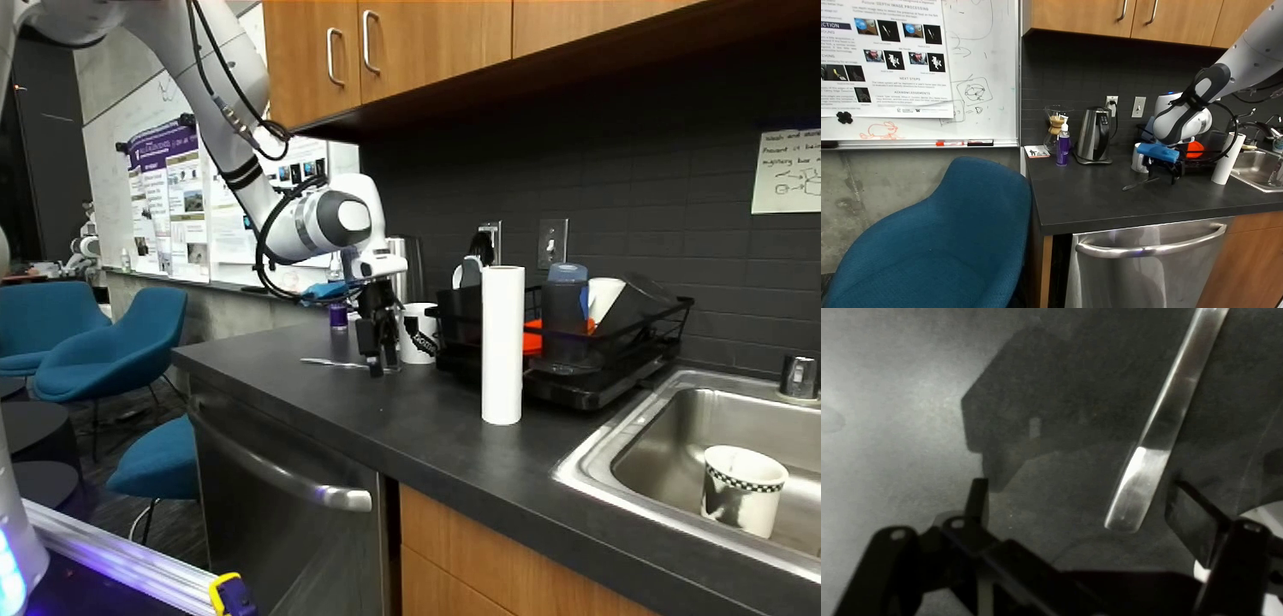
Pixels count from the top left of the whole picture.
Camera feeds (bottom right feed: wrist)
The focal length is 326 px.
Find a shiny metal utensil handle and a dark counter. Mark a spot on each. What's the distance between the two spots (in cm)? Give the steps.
Shiny metal utensil handle: pixel (1141, 487), depth ≈ 16.2 cm
Dark counter: pixel (881, 429), depth ≈ 15.7 cm
Difference in the image plane ≈ 13.1 cm
Depth difference = 16.2 - 15.7 = 0.5 cm
Total distance = √(difference in the image plane² + depth difference²) = √(13.1² + 0.5²) = 13.1 cm
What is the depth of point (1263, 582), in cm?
8.2
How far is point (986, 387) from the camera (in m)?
0.143
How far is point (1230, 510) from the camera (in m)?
0.164
